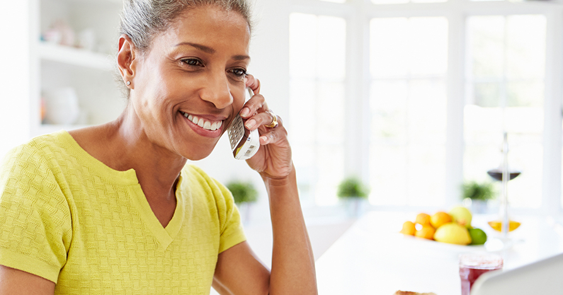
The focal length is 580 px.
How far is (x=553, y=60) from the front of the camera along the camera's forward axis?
185 inches

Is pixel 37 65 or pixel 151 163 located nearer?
pixel 151 163

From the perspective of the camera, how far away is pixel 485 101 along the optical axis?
4828 mm

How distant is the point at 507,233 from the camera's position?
87.5 inches

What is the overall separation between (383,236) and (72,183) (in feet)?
4.41

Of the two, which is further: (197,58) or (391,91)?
(391,91)

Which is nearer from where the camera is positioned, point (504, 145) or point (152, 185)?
point (152, 185)

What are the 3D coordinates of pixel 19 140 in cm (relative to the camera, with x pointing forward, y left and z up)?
(268, 125, 3)

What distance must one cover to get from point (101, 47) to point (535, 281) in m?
3.34

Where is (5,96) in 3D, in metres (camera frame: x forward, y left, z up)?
(2.69, 1.32, 0.24)

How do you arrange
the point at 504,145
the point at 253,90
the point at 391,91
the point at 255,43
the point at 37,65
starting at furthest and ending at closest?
the point at 391,91 > the point at 255,43 > the point at 37,65 > the point at 504,145 > the point at 253,90

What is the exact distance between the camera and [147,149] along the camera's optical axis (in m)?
1.19

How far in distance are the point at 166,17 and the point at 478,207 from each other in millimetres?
4144

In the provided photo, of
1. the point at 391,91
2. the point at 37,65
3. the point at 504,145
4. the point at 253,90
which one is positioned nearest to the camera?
the point at 253,90

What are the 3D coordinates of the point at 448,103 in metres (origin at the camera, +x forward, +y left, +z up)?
(4.81, -1.36, 0.36)

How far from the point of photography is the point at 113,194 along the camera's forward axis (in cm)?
112

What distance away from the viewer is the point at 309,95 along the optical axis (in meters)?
4.80

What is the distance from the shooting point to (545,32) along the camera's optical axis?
4.72 meters

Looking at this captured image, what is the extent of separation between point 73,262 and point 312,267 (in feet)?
1.71

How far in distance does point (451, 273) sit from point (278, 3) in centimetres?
311

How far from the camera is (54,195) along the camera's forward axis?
100 cm

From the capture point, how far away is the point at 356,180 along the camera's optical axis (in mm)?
4876

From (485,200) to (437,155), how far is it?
0.52 m
